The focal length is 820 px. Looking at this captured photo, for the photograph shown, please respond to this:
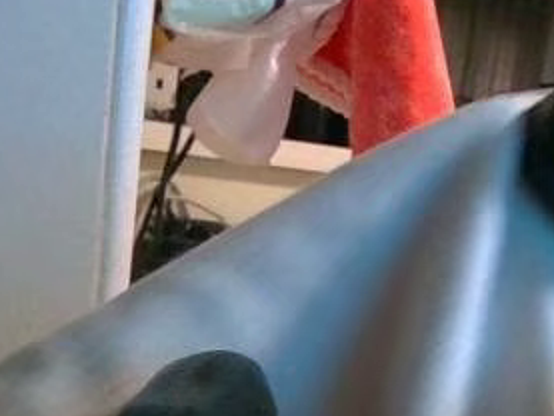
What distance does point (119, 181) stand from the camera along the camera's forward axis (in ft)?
0.78

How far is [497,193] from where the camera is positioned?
112 millimetres

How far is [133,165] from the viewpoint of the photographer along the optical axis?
0.787ft

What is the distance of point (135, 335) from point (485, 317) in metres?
0.05

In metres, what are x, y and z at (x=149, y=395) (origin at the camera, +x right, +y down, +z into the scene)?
(-0.013, 0.019, 0.082)

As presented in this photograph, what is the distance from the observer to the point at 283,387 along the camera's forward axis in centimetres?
10.7

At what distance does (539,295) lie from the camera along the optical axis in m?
0.11

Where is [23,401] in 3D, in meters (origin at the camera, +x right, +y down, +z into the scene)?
(-0.033, 0.026, 0.109)

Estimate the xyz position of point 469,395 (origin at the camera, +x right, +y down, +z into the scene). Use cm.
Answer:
(2.4, 2.4, 9.9)

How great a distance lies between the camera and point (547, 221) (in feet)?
0.36

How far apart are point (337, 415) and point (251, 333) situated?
0.02 metres

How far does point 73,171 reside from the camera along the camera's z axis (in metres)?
0.24

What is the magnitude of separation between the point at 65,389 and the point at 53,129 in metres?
0.14

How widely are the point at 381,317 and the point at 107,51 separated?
155mm

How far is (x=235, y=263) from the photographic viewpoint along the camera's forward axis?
0.392 ft

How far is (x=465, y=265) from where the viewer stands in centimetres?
10.7
